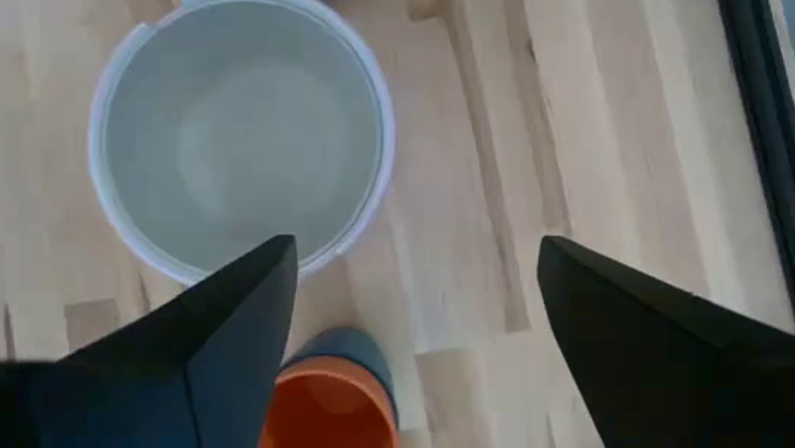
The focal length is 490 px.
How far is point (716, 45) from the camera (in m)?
0.365
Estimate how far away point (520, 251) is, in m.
0.365
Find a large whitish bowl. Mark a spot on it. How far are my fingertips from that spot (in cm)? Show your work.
Where the fingertips would meet: pixel (421, 262), depth ≈ 10.9 cm
Large whitish bowl: pixel (244, 133), depth ≈ 37.6 cm
Forward = object depth - fingertip depth = 37.6 - 10.9 = 26.7 cm
Right of the fingertips ≈ -11.0 cm
Down from the fingertips ≈ -5.4 cm
Straight-line distance = √(forward² + right² + down²) = √(26.7² + (-11.0)² + (-5.4)²) = 29.4 cm
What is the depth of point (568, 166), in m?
0.366
